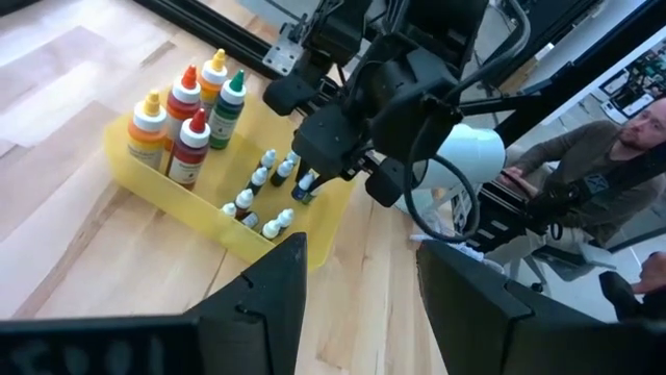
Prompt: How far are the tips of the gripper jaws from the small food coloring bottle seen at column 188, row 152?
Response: Close to 29 cm.

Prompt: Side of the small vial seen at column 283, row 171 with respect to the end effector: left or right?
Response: Left, judging by the image.

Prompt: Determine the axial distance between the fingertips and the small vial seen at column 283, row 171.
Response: 34 cm in the pointing direction.

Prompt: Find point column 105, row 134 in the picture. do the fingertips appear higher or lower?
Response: In the picture, the fingertips appear lower than point column 105, row 134.

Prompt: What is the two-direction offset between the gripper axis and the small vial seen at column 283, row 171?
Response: Go 8 cm to the left and 7 cm down.

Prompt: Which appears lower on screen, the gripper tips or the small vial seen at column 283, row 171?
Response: In the photo, the gripper tips appear lower than the small vial seen at column 283, row 171.

